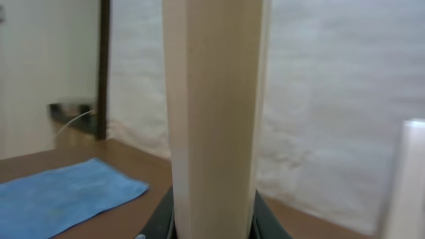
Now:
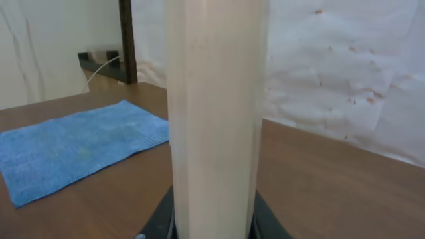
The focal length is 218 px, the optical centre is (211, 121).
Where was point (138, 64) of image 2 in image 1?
[108, 121]
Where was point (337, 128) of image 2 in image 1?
[270, 188]
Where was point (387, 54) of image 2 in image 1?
[296, 135]
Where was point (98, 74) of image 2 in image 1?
[68, 127]
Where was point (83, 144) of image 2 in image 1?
[51, 204]
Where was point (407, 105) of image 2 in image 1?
[312, 172]
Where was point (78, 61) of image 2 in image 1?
[48, 112]
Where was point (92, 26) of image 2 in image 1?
[67, 80]
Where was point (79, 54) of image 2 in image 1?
[50, 105]
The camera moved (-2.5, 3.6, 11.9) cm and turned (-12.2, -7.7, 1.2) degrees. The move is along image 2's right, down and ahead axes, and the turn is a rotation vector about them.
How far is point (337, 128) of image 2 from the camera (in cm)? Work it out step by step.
Match in image 1: (270, 188)
Lens distortion: small
Without the rotation = (270, 188) rotated by (12.2, 7.7, -1.2) degrees = (301, 140)
Parallax in x = 301 - 337 = -36 px
Pixels from centre = 301 - 211 = 90 px
Depth = (focal length × move right - pixels from centre × move ahead) / parallax = (218 × (-2.5) - 90 × 11.9) / (-36) = (-545 - 1071) / (-36) = -1616 / (-36) = 44.9 cm
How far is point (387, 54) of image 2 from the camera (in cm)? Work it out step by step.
Match in image 1: (296, 135)
Lens distortion: small
Without the rotation = (296, 135) rotated by (12.2, 7.7, -1.2) degrees = (333, 85)
Parallax in x = 333 - 387 = -54 px
Pixels from centre = 333 - 211 = 122 px
Depth = (focal length × move right - pixels from centre × move ahead) / parallax = (218 × (-2.5) - 122 × 11.9) / (-54) = (-545 - 1451.8) / (-54) = -1996.8 / (-54) = 37.0 cm
